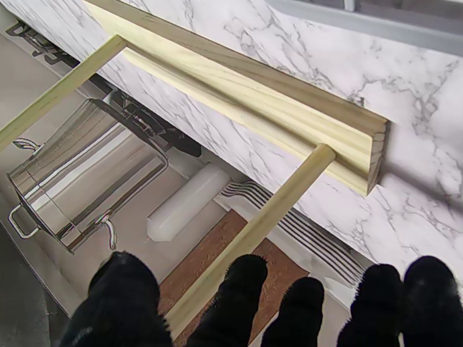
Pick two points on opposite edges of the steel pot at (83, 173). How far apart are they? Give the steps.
True size ≈ 27.4 cm
Edge pixels: (43, 229), (117, 112)
Apparent size = sqrt((117 - 43)^2 + (229 - 112)^2) = 138 px
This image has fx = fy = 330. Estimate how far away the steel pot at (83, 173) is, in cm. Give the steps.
Depth = focal length * true size / apparent size = 330 * 27.4 / 138 = 65.5 cm
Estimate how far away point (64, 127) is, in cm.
70.1
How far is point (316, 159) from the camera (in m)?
0.232
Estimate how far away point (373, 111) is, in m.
0.194
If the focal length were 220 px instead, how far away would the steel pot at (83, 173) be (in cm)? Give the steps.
Depth = focal length * true size / apparent size = 220 * 27.4 / 138 = 43.7 cm
